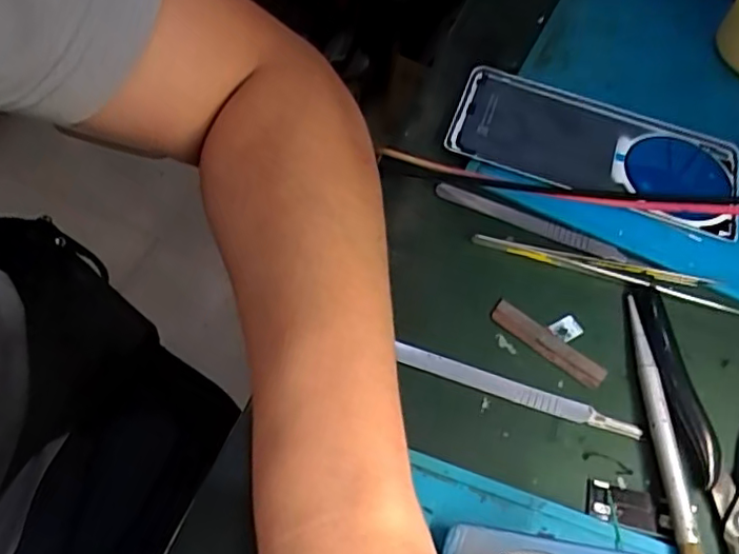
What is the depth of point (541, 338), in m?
0.292
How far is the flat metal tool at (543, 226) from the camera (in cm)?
32.9
